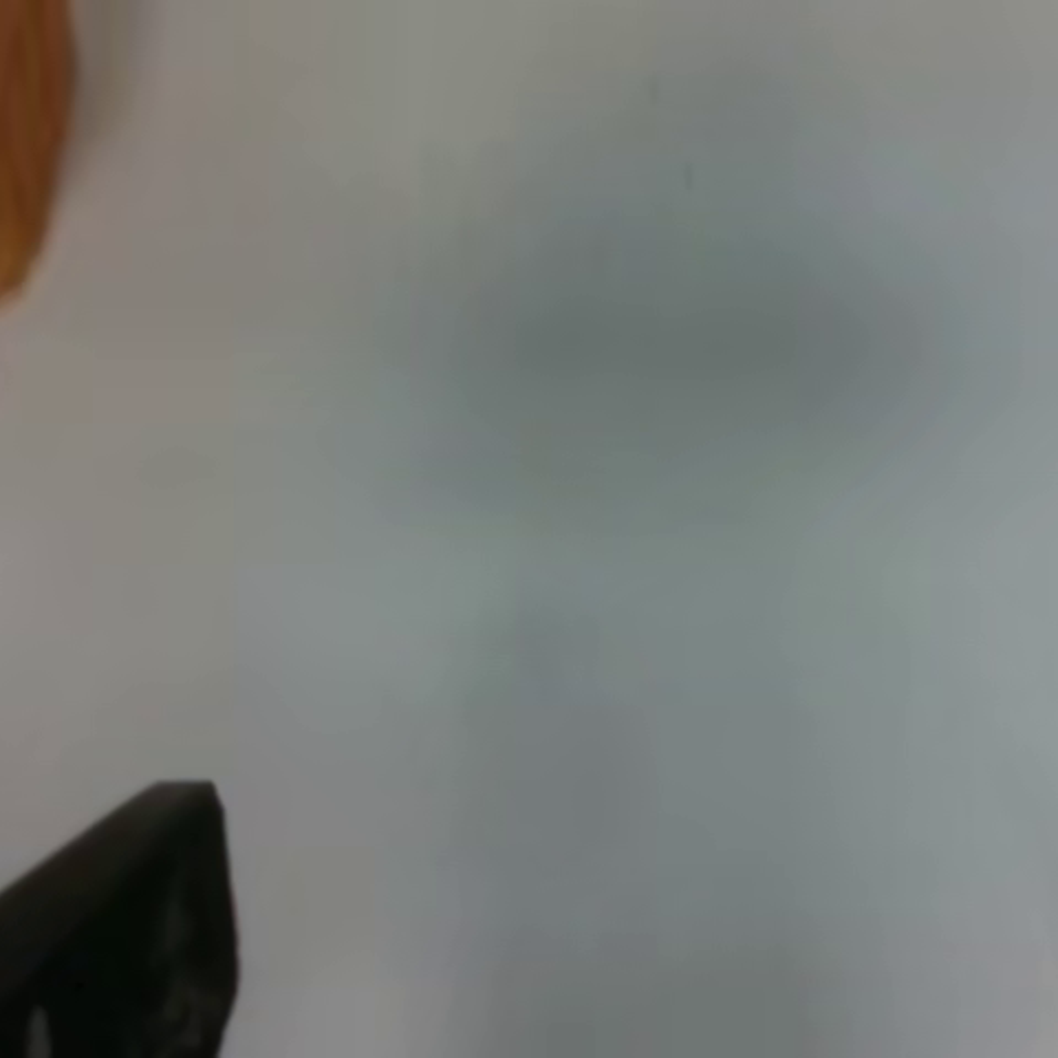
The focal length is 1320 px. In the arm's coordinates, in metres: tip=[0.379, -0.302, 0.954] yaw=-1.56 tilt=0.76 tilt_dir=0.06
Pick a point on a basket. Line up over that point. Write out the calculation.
Basket: pixel (1, 155)
Where the gripper would land: (712, 987)
Gap right in the image ≈ -0.207 m
Gap up in the image ≈ 0.237 m
Image right, in the arm's axes = (cos(yaw), sin(yaw)) = (cos(-1.56), sin(-1.56)) = (0.011, -1.000)
Image up, in the arm's axes = (-sin(yaw), cos(yaw)) = (1.000, 0.011)
Move = gap right × image right + gap up × image up = -0.207 × (0.011, -1.000) + 0.237 × (1.000, 0.011) = (0.235, 0.210) m
New position = tip + move = (0.379, -0.302) + (0.235, 0.210) = (0.614, -0.092) m
Length of the move = √(0.235² + 0.210²) = 0.315 m
Lined up before the move (within 0.02 m)? 0.315 ≥ 0.02, so no
